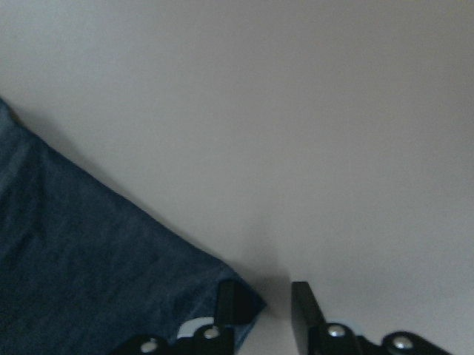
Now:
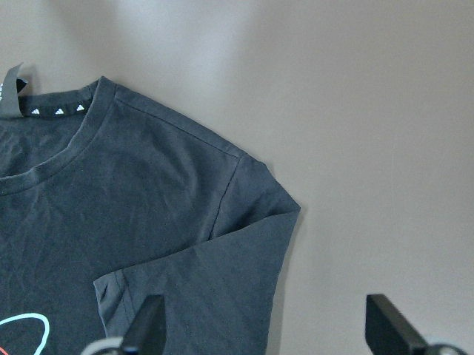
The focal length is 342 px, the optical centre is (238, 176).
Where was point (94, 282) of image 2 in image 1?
out of view
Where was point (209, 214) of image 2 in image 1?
out of view
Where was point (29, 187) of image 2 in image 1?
out of view
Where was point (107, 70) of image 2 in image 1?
out of view
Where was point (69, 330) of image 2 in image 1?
out of view
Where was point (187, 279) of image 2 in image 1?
out of view
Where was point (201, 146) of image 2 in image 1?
out of view
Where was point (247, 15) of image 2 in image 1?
out of view
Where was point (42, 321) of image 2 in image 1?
out of view
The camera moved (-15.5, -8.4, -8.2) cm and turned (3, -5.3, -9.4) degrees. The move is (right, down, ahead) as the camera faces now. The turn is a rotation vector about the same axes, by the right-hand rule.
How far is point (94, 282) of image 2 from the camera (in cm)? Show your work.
In image 1: out of view, so can't triangulate
Depth by eye ≈ 26.5 cm
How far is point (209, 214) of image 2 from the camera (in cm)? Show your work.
In image 1: out of view, so can't triangulate
Depth by eye ≈ 27.6 cm
